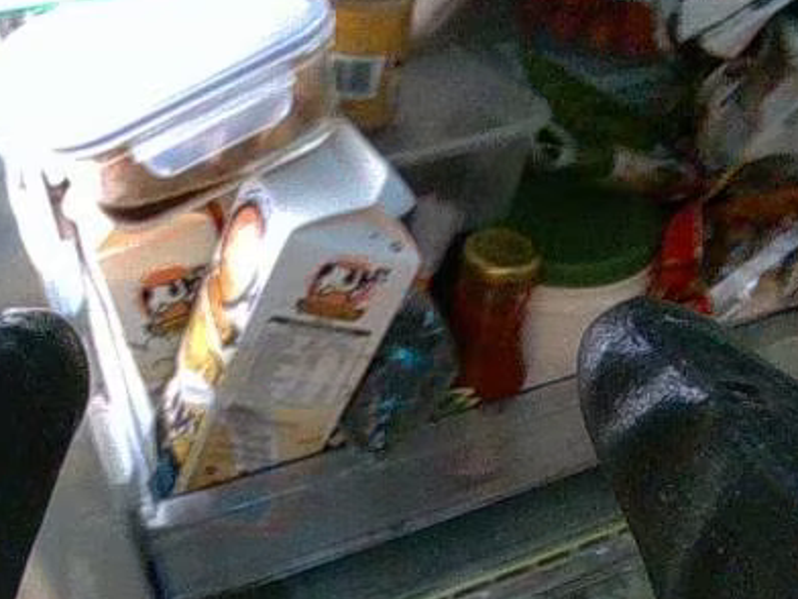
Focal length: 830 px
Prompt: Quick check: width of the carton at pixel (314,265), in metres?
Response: 0.087 metres.

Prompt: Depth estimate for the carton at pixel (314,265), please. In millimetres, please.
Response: 354 millimetres.

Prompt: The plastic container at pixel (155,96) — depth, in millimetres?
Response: 324 millimetres.

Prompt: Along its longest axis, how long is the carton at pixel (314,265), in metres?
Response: 0.185 metres.

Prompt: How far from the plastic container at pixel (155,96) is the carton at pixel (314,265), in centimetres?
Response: 9.5 centimetres.

